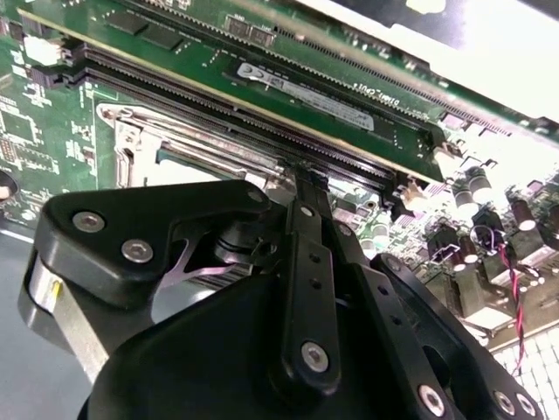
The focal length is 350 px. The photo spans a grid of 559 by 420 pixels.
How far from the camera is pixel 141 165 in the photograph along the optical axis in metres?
0.162

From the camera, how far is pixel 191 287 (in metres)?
0.240

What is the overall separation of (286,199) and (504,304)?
0.389ft

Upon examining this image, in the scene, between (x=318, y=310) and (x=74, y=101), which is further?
(x=74, y=101)

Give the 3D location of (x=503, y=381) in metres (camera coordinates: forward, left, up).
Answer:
(0.082, -0.054, -0.041)

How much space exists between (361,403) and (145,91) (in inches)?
5.08

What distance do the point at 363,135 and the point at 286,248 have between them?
45 millimetres

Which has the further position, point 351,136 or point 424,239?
point 424,239

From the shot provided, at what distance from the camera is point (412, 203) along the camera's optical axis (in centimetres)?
13.7

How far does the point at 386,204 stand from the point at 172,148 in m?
0.095

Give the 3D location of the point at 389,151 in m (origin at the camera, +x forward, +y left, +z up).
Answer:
(0.110, -0.036, 0.018)

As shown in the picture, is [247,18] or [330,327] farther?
[247,18]

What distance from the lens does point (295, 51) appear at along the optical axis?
120mm

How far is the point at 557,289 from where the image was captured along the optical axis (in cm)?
14.9

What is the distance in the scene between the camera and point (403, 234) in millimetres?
174

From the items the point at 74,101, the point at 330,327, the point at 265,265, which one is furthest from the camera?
the point at 74,101

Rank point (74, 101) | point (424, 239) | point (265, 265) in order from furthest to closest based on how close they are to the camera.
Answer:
point (424, 239) > point (74, 101) > point (265, 265)

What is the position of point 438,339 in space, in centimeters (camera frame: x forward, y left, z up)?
(9.5, -4.4, -3.6)

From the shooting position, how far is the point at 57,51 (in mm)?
118

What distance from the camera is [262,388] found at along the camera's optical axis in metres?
0.061

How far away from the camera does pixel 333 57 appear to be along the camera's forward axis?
11.9 cm

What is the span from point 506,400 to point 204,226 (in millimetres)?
83
